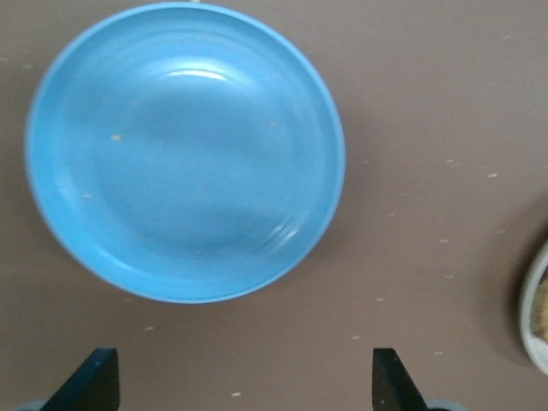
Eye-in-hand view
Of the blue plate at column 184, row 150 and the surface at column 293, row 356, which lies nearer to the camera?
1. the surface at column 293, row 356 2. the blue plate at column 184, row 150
2

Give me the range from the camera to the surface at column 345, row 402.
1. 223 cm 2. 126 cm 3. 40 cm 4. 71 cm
3

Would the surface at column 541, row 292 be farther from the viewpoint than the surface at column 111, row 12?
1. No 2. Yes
2

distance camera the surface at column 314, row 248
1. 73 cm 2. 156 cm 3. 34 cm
3

